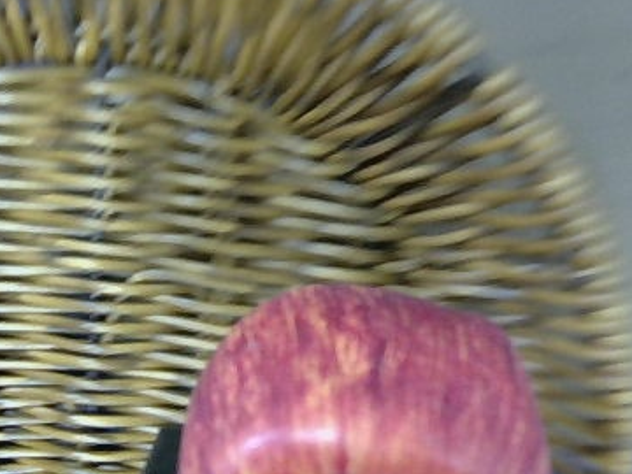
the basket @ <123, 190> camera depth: 20 centimeters
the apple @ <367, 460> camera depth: 11 centimeters
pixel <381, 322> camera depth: 12 centimeters
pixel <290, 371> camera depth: 12 centimeters
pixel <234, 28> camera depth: 18 centimeters
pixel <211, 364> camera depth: 13 centimeters
